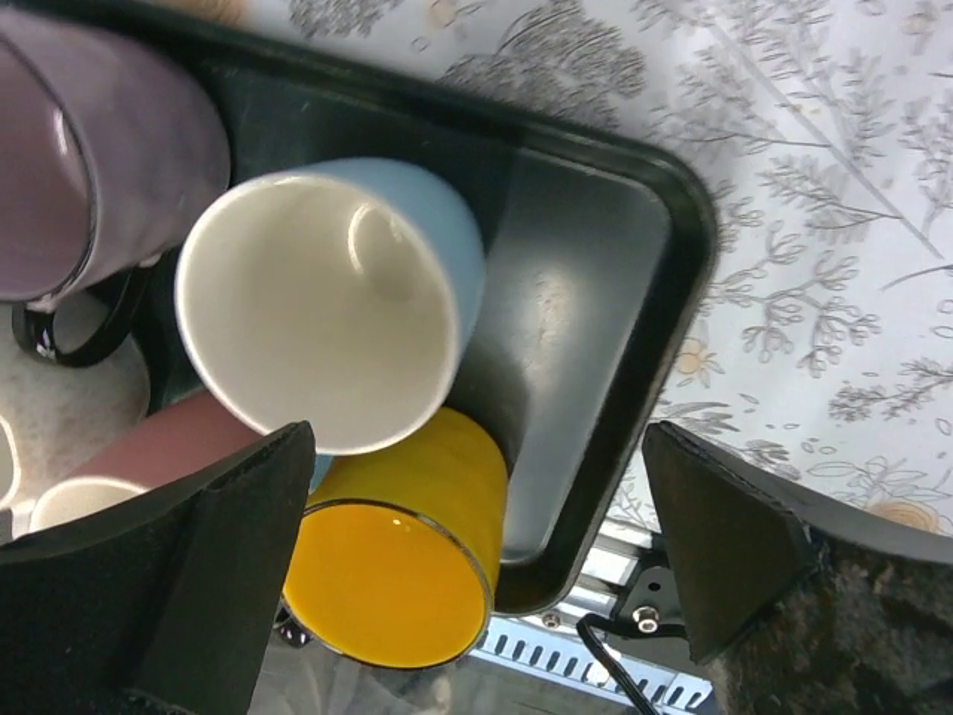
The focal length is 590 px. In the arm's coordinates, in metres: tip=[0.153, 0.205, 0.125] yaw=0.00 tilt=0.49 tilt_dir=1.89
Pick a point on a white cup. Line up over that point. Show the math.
White cup: pixel (329, 282)
Where the gripper would land: (527, 299)
Error right in the image ≈ -0.073 m
Error up in the image ≈ 0.016 m
Image right, in the arm's axes = (cos(yaw), sin(yaw)) = (cos(0.00), sin(0.00)) = (1.000, 0.000)
Image up, in the arm's axes = (-sin(yaw), cos(yaw)) = (0.000, 1.000)
Move = error right × image right + error up × image up = -0.073 × (1.000, 0.000) + 0.016 × (0.000, 1.000) = (-0.073, 0.016) m
Goal = tip + move = (0.153, 0.205) + (-0.073, 0.016) = (0.080, 0.221) m
Distance to move = √((-0.073)² + 0.016²) = 0.075 m
Lined up already (within 0.02 m)? 0.075 ≥ 0.02, so no
